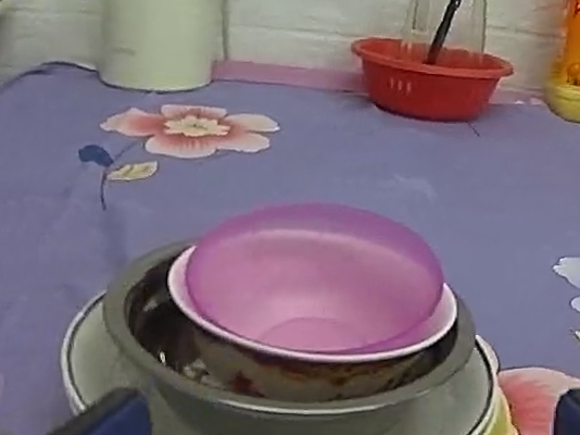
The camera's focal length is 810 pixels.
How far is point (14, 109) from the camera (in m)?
0.707
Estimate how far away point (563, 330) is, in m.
0.448
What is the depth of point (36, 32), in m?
0.930
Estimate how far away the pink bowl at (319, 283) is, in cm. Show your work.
Physical size ≈ 10.8 cm
Edge pixels: (169, 290), (444, 277)
Size in pixels = √((444 - 169)² + (290 - 277)²) = 275 px
Distance from the camera = focal length × physical size / size in pixels = 810 × 10.8 / 275 = 31.8 cm
